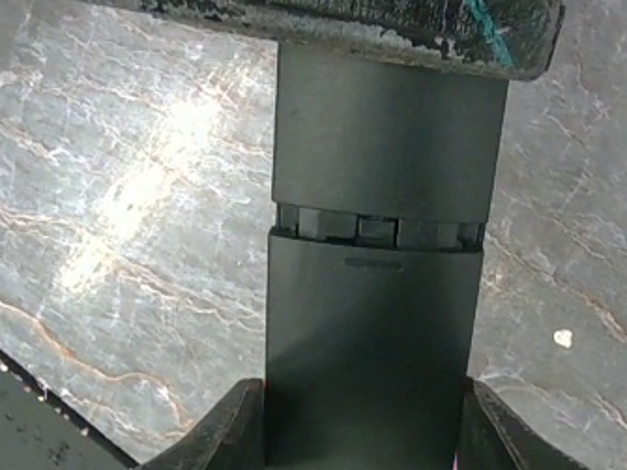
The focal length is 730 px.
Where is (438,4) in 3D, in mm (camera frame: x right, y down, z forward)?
(18, -33, 108)

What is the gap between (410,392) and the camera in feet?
0.437

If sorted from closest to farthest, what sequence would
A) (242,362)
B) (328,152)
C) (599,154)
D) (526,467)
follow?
(526,467) → (328,152) → (599,154) → (242,362)

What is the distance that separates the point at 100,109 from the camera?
0.277 metres

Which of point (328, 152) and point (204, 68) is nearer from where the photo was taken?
point (328, 152)

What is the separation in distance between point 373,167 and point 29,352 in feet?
0.712

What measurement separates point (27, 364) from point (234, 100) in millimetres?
133

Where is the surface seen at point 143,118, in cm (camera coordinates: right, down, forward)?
(-6.1, -4.1, 27.5)

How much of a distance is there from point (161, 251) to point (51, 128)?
60 millimetres

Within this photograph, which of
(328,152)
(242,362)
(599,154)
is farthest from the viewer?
(242,362)

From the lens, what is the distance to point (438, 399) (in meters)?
0.134

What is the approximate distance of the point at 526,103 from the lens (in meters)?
0.253

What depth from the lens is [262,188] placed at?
0.271 m

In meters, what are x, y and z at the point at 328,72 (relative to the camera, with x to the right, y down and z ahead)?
(0.003, -0.026, 0.121)

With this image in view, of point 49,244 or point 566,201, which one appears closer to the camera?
point 566,201

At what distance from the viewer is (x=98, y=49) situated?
275 mm

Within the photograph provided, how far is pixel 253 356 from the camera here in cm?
27.9

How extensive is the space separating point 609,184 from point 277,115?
6.50 inches

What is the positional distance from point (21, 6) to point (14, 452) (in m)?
0.171

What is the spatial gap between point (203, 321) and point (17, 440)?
94 millimetres

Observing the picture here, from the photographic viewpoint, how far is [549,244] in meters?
0.257

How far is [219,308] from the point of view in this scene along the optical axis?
0.914 feet

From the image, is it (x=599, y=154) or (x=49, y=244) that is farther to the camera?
(x=49, y=244)
